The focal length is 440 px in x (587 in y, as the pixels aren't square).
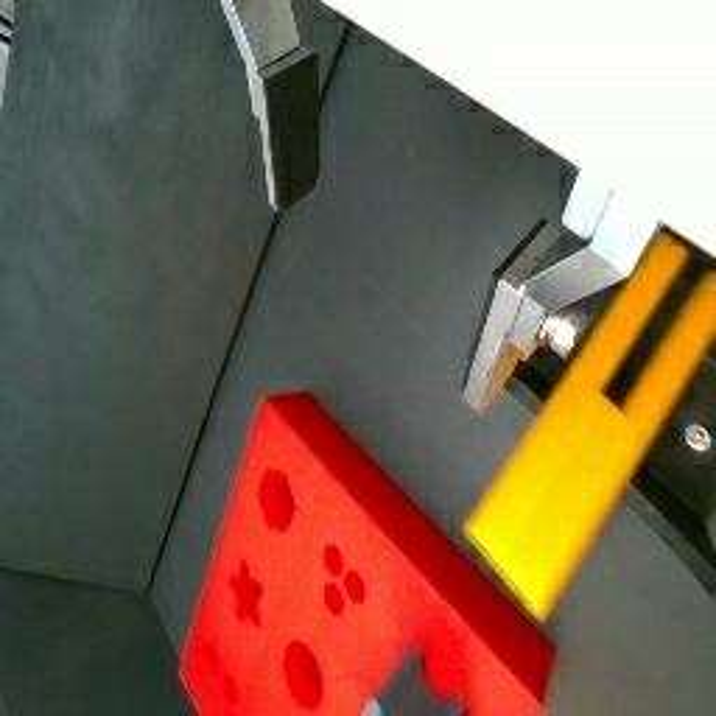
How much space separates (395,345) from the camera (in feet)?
1.067

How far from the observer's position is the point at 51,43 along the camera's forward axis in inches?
12.20

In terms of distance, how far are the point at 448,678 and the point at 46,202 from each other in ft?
1.284

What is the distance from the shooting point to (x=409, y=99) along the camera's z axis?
0.315 metres

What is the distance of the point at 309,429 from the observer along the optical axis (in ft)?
1.083

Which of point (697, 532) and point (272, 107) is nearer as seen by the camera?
point (272, 107)

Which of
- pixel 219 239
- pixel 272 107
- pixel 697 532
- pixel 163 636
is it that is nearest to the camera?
pixel 272 107

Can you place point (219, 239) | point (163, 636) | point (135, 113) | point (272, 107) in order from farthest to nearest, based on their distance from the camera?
point (163, 636) > point (219, 239) > point (135, 113) > point (272, 107)

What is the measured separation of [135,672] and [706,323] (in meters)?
0.538

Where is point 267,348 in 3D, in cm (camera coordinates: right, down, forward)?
(-7.5, -0.9, 39.8)

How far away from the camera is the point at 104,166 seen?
34.3cm

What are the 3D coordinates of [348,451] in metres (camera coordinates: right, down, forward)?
(-0.001, 0.051, 0.331)

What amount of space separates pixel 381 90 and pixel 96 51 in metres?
0.209

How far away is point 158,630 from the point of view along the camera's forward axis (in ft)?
1.619

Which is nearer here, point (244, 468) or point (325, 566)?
point (325, 566)

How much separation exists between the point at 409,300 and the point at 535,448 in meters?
0.145

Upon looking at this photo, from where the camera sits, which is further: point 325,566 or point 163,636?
point 163,636

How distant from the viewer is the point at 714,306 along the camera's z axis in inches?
7.92

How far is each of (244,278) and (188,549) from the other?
23.5 centimetres

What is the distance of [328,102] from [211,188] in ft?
0.362

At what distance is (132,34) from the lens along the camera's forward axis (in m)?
0.315

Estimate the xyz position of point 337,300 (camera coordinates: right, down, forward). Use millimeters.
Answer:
(-10, -36, 354)

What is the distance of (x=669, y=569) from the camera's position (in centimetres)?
23.5
